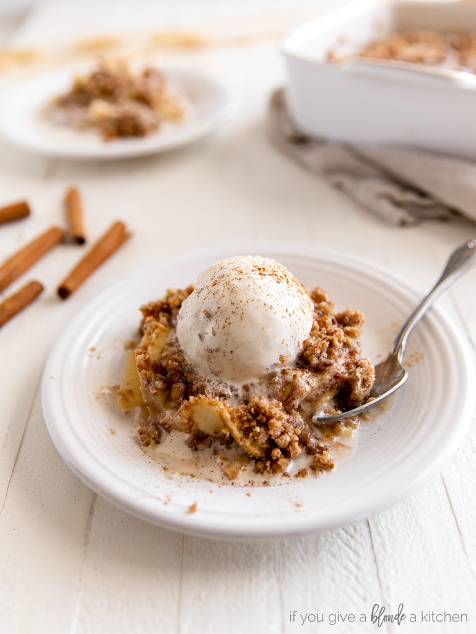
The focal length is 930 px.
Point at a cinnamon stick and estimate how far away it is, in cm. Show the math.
Location: (95, 259)
Endpoints: (59, 296), (125, 225)
Apparent span = sqrt((125 - 59)**2 + (296 - 225)**2) = 97 px
Actual span ~ 5.4 cm
Depth = focal length * actual span / apparent span = 930 * 5.4 / 97 = 51.8 cm
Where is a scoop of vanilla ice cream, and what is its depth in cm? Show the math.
Location: (244, 319)
Endpoints: (184, 353), (302, 286)
Apparent span = sqrt((302 - 184)**2 + (353 - 286)**2) = 136 px
Actual span ~ 5.6 cm
Depth = focal length * actual span / apparent span = 930 * 5.6 / 136 = 38.3 cm
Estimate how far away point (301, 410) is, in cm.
38.2
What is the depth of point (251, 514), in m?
0.337
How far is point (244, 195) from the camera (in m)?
0.594
